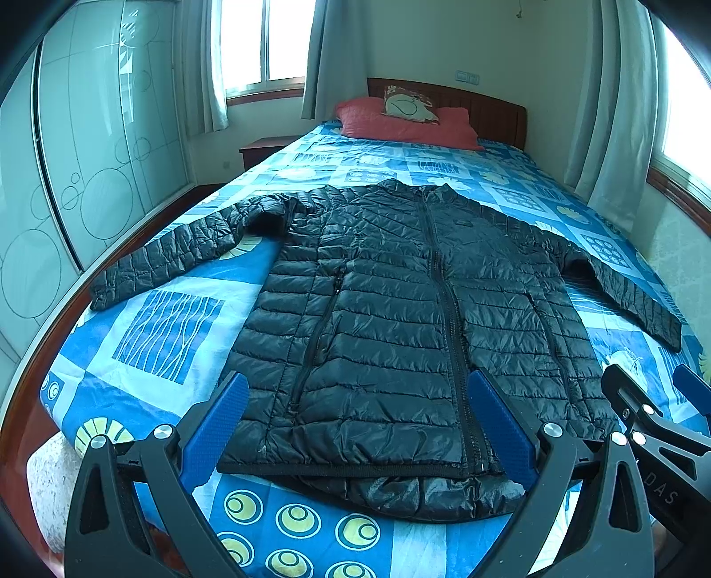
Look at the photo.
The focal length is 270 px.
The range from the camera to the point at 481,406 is 0.09 m.
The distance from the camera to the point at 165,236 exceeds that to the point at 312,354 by 0.18 m.
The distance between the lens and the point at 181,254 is 0.40 m.
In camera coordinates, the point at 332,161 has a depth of 0.90 m.
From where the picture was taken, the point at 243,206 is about 0.51 m away.
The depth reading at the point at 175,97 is 1.42 m.
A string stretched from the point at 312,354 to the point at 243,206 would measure 0.39 m.
